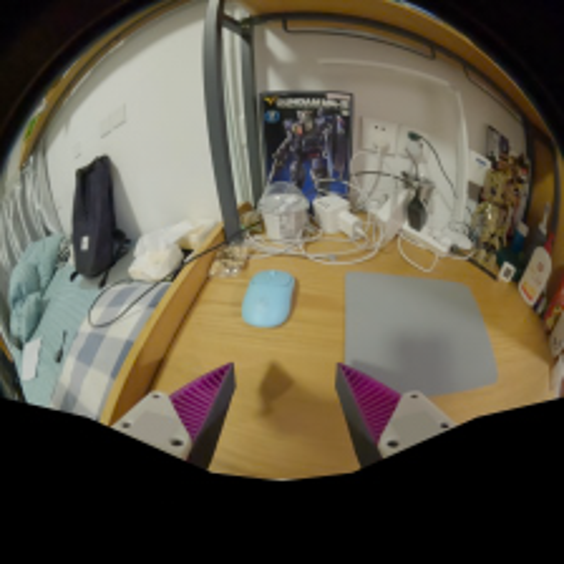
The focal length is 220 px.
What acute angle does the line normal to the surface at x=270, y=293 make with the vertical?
8°

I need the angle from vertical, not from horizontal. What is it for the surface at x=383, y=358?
89°

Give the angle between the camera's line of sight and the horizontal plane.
43°

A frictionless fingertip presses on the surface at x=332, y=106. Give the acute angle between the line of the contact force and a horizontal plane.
1°

